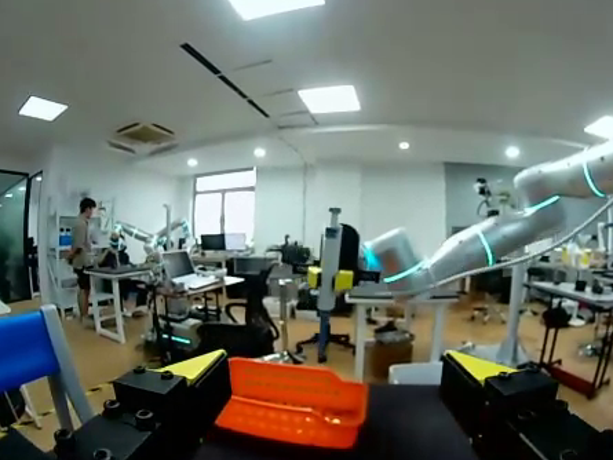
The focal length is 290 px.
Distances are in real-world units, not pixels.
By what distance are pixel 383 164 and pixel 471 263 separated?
4878 millimetres

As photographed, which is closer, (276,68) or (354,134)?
(276,68)

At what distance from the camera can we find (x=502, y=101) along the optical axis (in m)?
2.511

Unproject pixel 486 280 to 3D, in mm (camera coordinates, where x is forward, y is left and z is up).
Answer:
(3781, -2720, -737)

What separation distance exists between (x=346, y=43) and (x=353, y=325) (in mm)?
2957

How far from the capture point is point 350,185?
17.308 ft

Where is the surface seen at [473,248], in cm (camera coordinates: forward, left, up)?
(56.4, -36.2, -3.7)

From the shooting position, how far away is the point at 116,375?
1.790m

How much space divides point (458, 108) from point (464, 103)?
0.141 m

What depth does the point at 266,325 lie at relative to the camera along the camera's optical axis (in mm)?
1795

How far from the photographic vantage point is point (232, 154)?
16.049 feet

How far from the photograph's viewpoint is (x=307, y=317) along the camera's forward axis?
3705mm

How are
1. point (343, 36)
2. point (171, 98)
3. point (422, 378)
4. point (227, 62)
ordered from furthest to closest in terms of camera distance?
point (171, 98) > point (227, 62) > point (343, 36) > point (422, 378)

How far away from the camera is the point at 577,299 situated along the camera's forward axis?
1.311m

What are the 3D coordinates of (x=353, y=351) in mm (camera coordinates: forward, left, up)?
(2591, -433, -1160)

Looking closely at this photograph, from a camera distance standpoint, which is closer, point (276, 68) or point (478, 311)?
point (276, 68)

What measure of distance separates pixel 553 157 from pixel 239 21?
16.729 ft

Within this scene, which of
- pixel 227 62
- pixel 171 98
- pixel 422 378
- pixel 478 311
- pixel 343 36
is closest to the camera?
pixel 422 378

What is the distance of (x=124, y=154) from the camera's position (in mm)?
4394

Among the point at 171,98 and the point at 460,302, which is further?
the point at 460,302

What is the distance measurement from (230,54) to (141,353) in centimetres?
282.1

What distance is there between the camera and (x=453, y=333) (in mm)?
2903

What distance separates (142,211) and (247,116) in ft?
9.984
